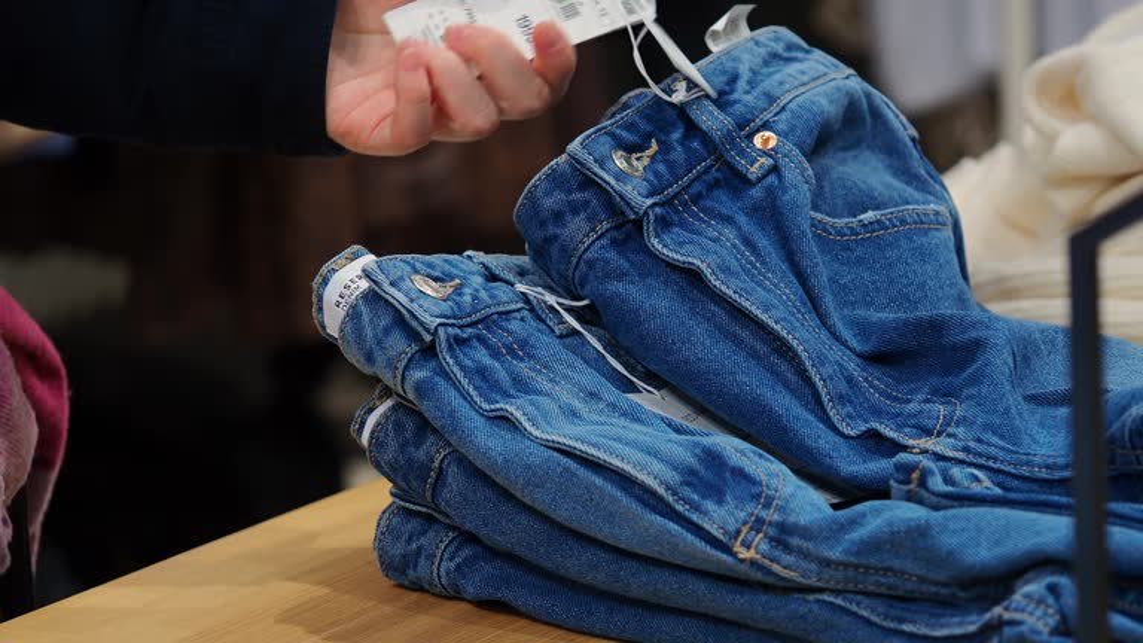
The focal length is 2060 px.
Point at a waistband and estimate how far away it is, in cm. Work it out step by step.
Location: (667, 146)
Edge pixels: (524, 235), (819, 51)
Apparent span = sqrt((819 - 524)^2 + (235 - 51)^2) = 348 px
Physical span ≈ 15.1 cm
Distance from the camera = focal length * physical span / apparent span = 2060 * 15.1 / 348 = 89.4 cm
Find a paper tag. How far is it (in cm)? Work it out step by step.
Location: (713, 424)
Edge pixels: (627, 395), (853, 496)
Apparent span = sqrt((853 - 627)^2 + (496 - 395)^2) = 248 px
Physical span ≈ 10.5 cm
Distance from the camera = focal length * physical span / apparent span = 2060 * 10.5 / 248 = 87.2 cm
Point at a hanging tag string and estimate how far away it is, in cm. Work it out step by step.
Location: (584, 331)
Edge pixels: (517, 285), (661, 396)
Apparent span = sqrt((661 - 517)^2 + (396 - 285)^2) = 182 px
Physical span ≈ 7.8 cm
Distance from the camera = focal length * physical span / apparent span = 2060 * 7.8 / 182 = 88.3 cm
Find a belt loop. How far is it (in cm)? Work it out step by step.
Location: (727, 136)
Edge pixels: (676, 85), (764, 174)
Apparent span = sqrt((764 - 676)^2 + (174 - 85)^2) = 125 px
Physical span ≈ 5.4 cm
Distance from the camera = focal length * physical span / apparent span = 2060 * 5.4 / 125 = 89.0 cm
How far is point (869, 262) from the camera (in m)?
0.902
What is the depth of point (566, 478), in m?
0.804
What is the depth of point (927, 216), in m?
0.931
